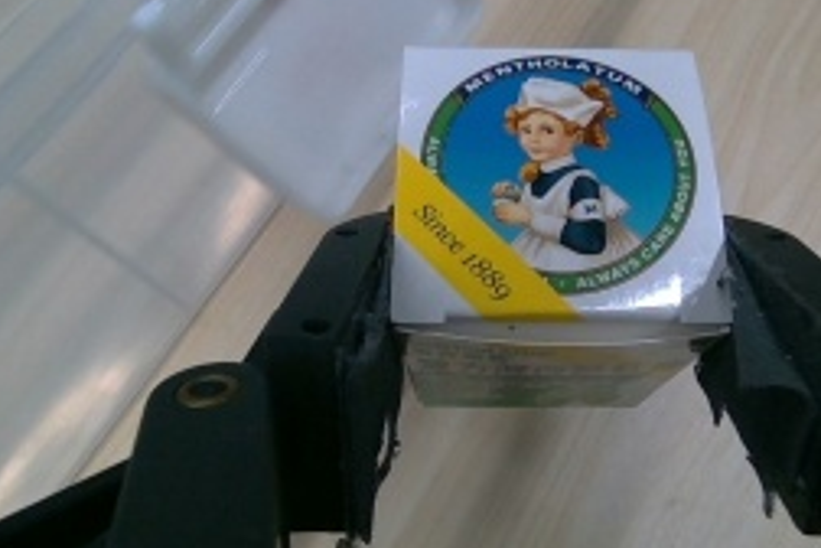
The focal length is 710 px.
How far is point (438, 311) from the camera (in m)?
0.082
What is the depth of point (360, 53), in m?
0.160
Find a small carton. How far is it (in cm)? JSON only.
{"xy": [558, 301], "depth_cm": 8.1}
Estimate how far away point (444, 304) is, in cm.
8.2
